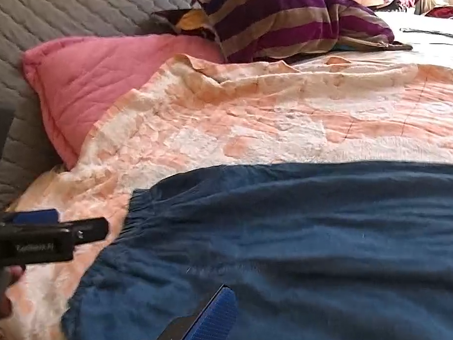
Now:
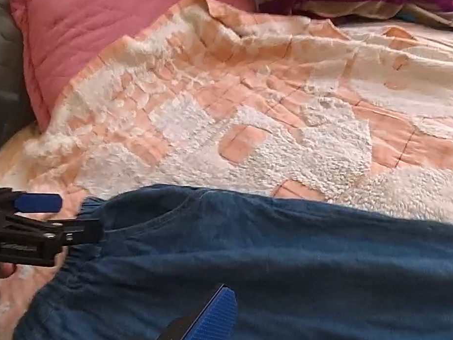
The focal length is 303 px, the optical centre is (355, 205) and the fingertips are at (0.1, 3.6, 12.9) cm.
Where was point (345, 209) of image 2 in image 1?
[313, 163]
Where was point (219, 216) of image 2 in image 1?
[237, 176]
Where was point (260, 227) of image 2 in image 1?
[263, 181]
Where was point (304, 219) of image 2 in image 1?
[290, 172]
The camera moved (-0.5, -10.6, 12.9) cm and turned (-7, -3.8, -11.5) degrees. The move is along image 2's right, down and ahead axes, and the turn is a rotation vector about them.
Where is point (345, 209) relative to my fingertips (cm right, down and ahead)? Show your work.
Same point in image 1: (313, 163)
Lens distortion: small
Corrected for the turn = (313, 163) rotated by (7, 3.8, 11.5) degrees = (346, 119)
Disparity in y = 119 - 209 = -90 px
Pixels from centre = 119 - 205 = -86 px
Depth = (focal length · move down - pixels from centre · move ahead) / disparity = (303 · (-10.6) - (-86) · 12.9) / (-90) = (-3211.8 - (-1109.4)) / (-90) = -2102.4 / (-90) = 23.4 cm
Right of the camera = (x - centre x) · depth / focal length = (345 - 355) · 23.4 / 303 = -0.8 cm
Down from the camera = (y - centre y) · depth / focal length = (209 - 205) · 23.4 / 303 = 0.3 cm
Offset = (right, down, depth) - fingertips = (-0.8, 0.3, 23.4) - (0.1, 3.6, 12.9) = (-0.9, -3.3, 10.5) cm
Would the fingertips close on that exact spot? no
